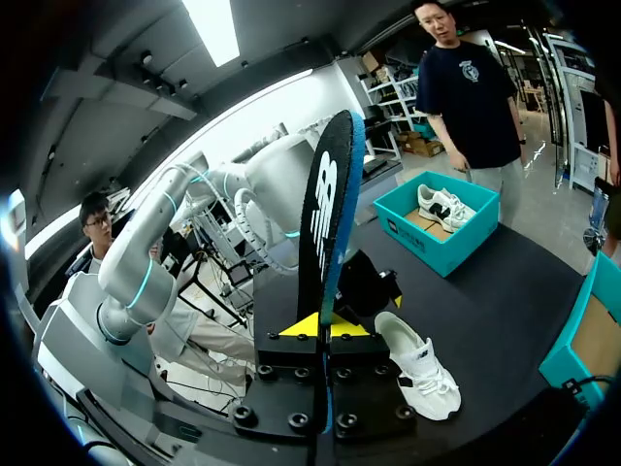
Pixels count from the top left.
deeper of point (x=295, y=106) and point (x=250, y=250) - Point (x=295, y=106)
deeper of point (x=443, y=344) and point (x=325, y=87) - Point (x=325, y=87)
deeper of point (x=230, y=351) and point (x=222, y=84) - Point (x=222, y=84)
